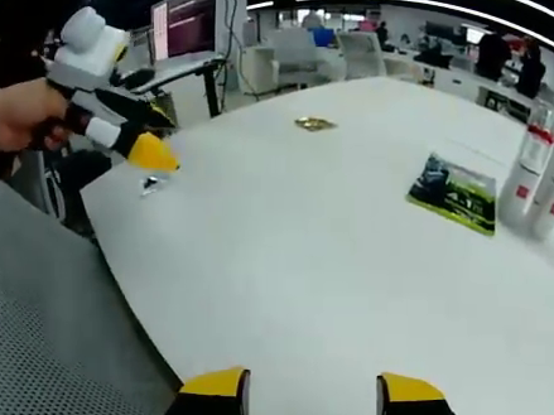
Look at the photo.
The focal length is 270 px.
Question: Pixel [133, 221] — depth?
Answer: 30.1 cm

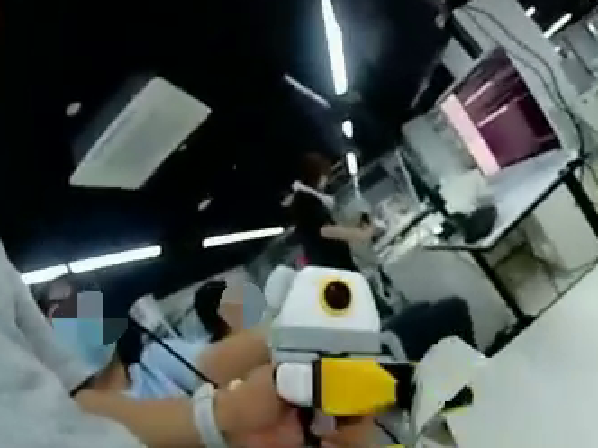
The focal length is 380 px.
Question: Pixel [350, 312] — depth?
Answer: 26.3 cm

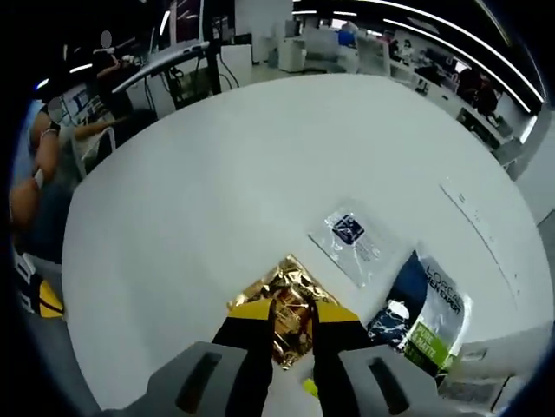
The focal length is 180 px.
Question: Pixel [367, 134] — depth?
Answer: 24.5 cm

